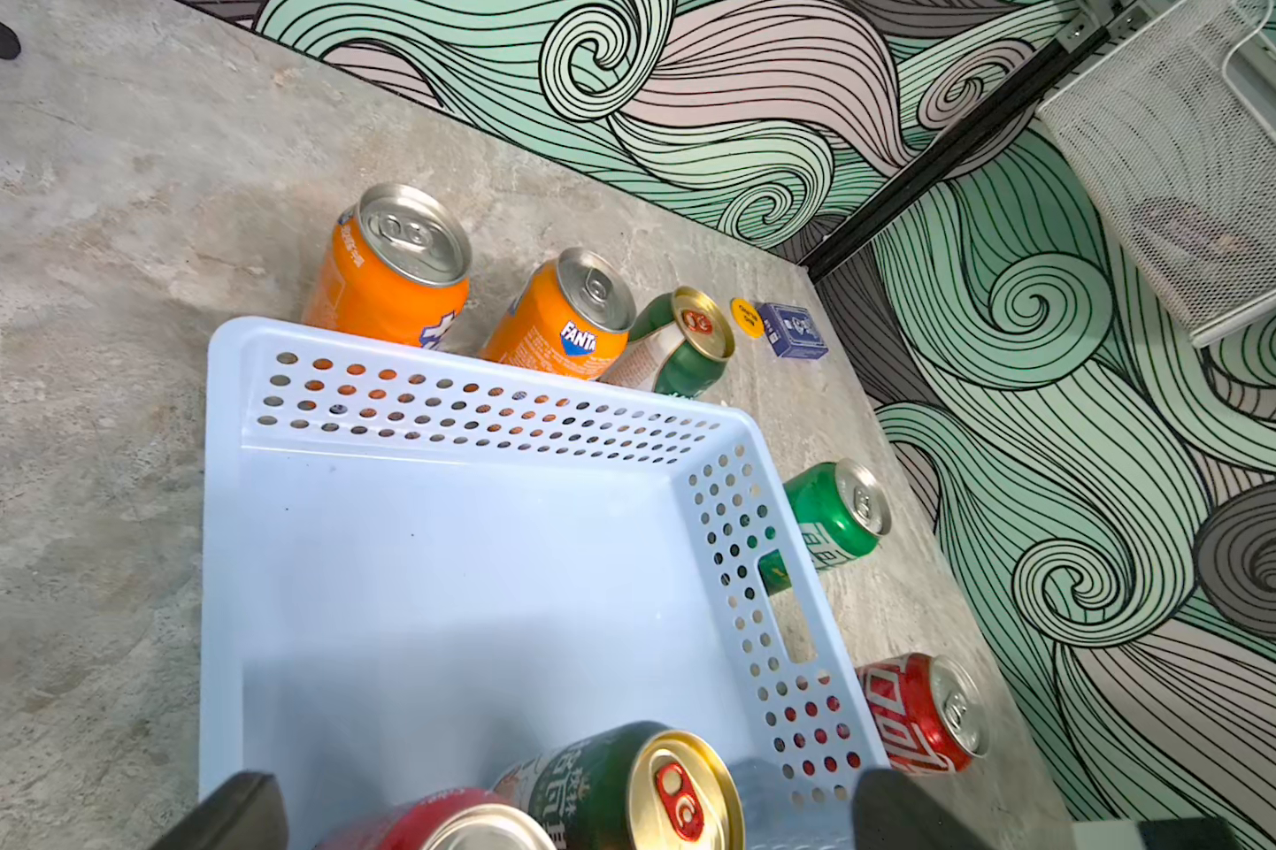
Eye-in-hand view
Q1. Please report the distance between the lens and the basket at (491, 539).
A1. I'd say 35.1 cm.

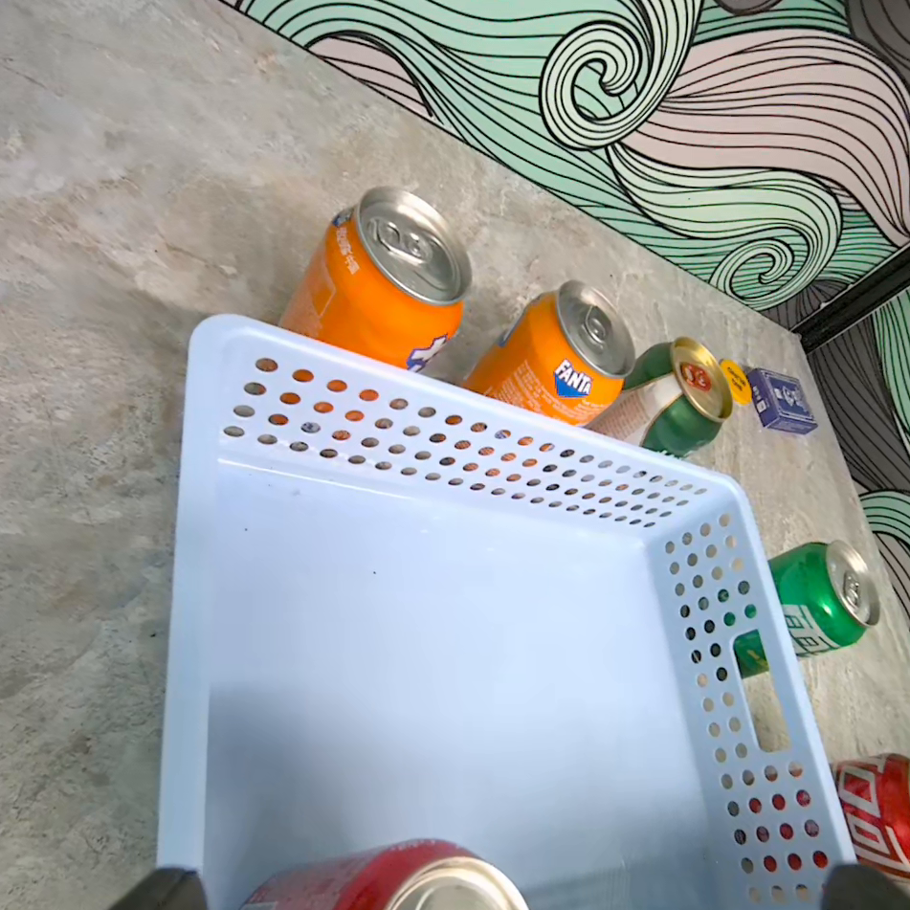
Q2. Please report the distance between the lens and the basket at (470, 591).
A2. I'd say 35.7 cm.

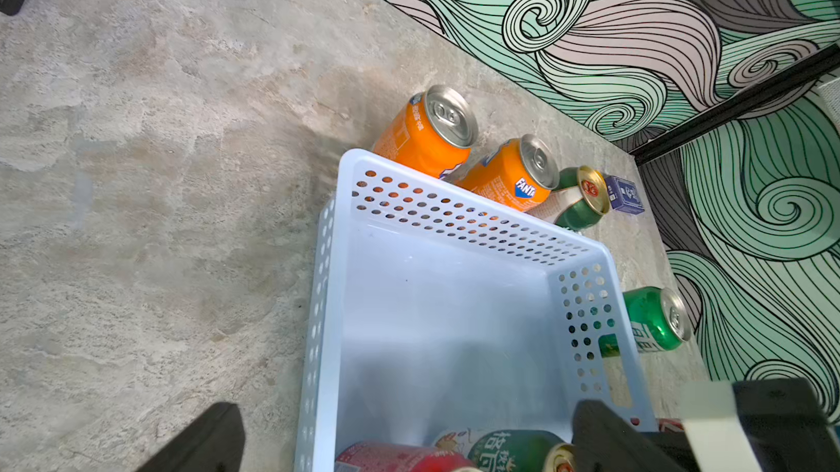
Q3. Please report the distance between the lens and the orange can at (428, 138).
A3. I'd say 26.3 cm.

